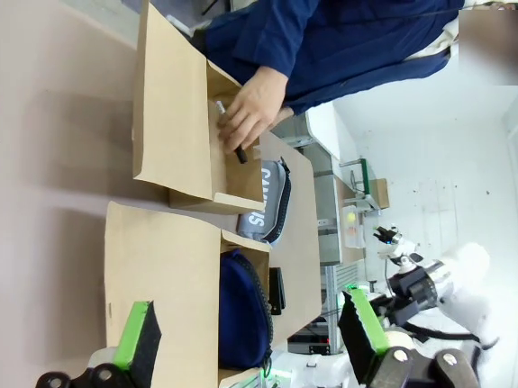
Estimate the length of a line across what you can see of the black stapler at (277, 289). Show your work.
True size ≈ 12.0 cm
Edge pixels: (277, 267), (277, 314)
Size in pixels = 314 - 267 = 47 px
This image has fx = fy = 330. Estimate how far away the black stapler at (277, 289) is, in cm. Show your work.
Distance from the camera = focal length * true size / size in pixels = 330 * 12.0 / 47 = 84.3 cm
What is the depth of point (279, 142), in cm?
96.4
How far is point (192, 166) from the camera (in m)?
0.43
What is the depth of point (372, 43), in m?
0.61
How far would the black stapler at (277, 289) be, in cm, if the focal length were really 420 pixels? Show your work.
Distance from the camera = focal length * true size / size in pixels = 420 * 12.0 / 47 = 107.2 cm
